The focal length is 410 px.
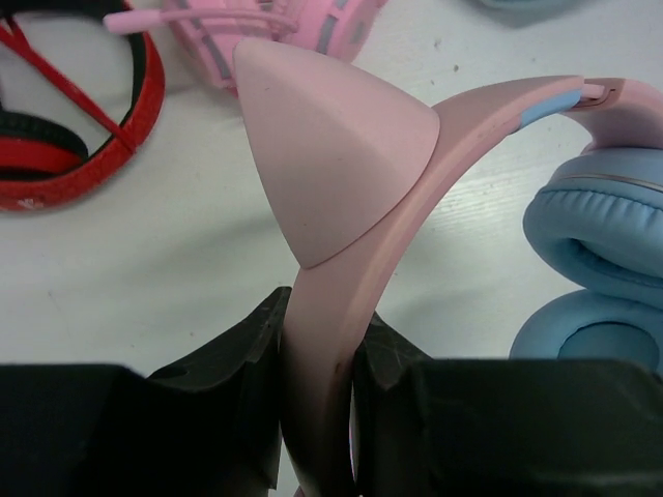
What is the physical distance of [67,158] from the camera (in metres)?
0.284

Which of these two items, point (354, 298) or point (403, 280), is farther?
point (403, 280)

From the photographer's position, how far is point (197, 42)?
26.1cm

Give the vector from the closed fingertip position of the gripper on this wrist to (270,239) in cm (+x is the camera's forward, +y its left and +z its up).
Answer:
(19.7, 4.8, 2.8)

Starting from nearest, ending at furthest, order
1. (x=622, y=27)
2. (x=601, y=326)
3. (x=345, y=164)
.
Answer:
(x=345, y=164), (x=601, y=326), (x=622, y=27)

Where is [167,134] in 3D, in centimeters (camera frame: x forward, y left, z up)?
(34.1, 14.2, 10.2)

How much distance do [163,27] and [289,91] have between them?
326 mm

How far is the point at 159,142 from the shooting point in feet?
1.119

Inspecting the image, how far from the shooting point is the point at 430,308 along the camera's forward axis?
0.353 m

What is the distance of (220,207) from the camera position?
34.4cm

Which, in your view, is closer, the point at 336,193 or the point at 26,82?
the point at 336,193

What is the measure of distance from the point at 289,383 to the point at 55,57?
0.376m

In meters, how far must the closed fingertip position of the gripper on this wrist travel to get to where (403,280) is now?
0.213

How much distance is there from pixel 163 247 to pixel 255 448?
29.3 cm

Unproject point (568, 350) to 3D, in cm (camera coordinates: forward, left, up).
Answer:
(18.1, -10.6, -4.4)

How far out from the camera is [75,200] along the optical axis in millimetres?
338

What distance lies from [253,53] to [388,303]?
0.287 meters

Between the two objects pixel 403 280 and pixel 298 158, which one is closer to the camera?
pixel 298 158

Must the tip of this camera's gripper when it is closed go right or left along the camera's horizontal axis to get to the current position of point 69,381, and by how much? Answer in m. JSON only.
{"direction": "left", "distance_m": 0.016}

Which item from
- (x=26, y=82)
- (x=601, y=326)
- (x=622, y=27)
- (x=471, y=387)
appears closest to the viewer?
(x=471, y=387)

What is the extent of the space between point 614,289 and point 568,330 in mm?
30

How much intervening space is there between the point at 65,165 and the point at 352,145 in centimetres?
28.2

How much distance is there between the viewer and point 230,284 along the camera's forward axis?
346mm

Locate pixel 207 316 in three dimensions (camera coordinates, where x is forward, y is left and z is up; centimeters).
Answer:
(34.5, 10.8, -5.3)

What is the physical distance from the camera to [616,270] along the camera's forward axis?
0.156 metres

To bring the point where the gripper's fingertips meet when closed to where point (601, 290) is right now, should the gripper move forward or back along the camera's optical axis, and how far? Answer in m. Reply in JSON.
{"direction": "forward", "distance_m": 0.020}

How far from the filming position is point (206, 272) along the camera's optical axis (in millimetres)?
345
